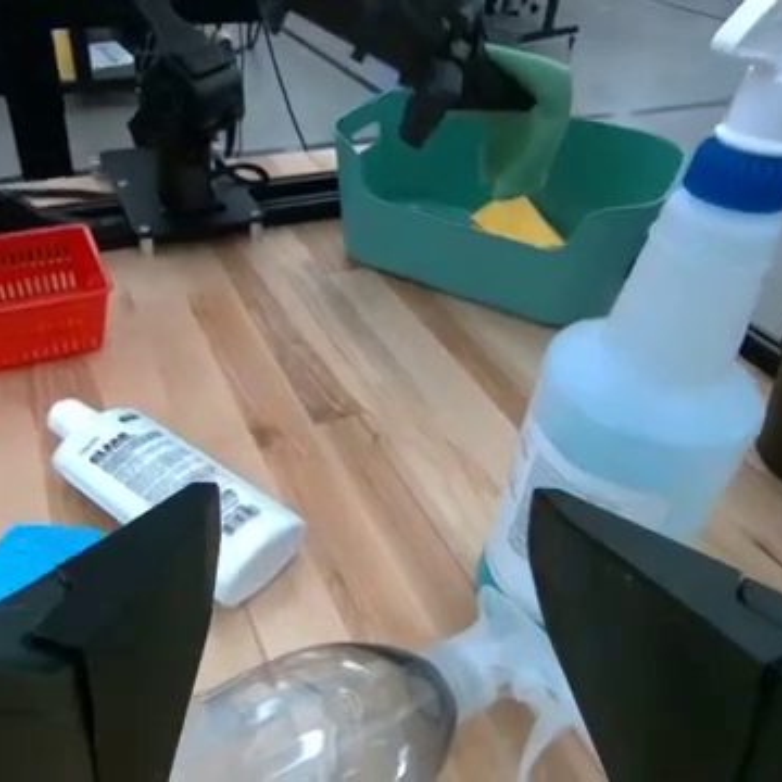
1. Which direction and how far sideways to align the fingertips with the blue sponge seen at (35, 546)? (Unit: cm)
left 15.7
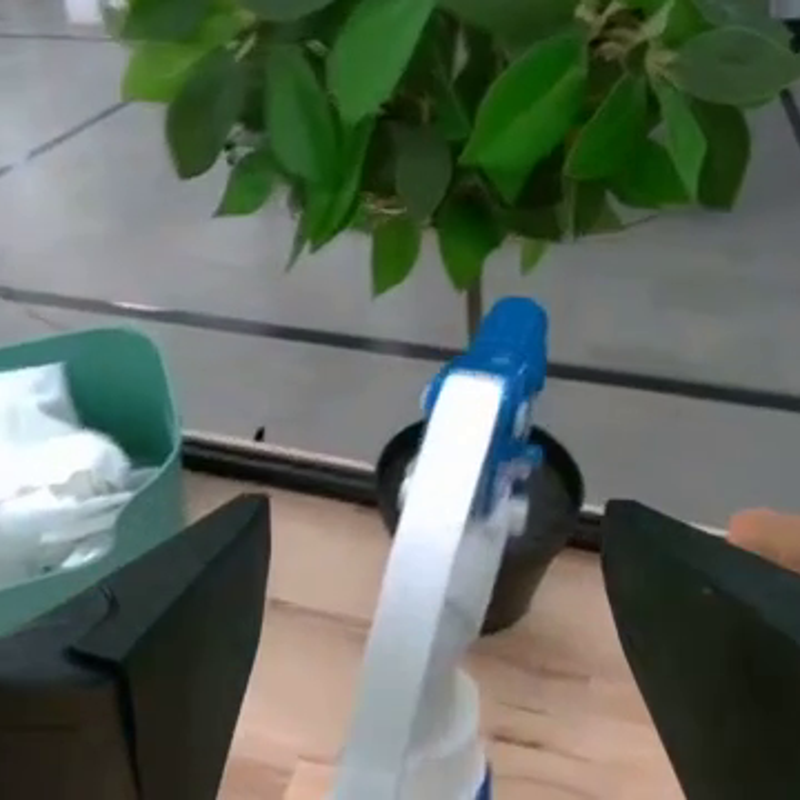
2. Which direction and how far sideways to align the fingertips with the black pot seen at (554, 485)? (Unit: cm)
right 9.8
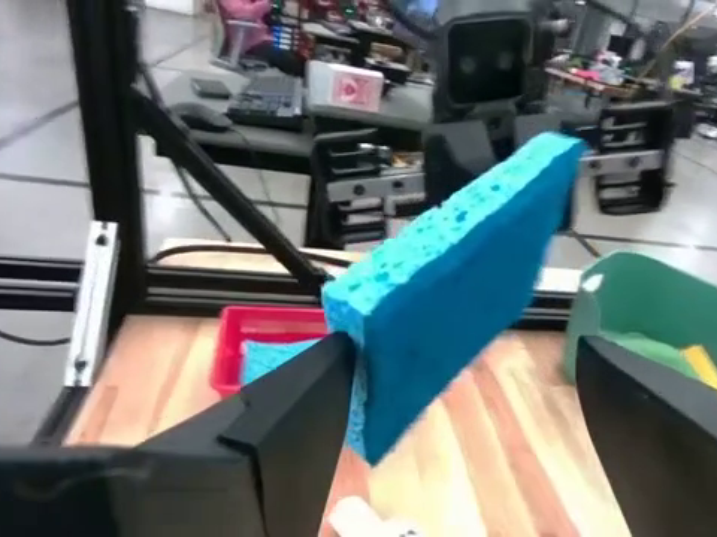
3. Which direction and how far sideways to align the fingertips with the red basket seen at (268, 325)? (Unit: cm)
left 16.0
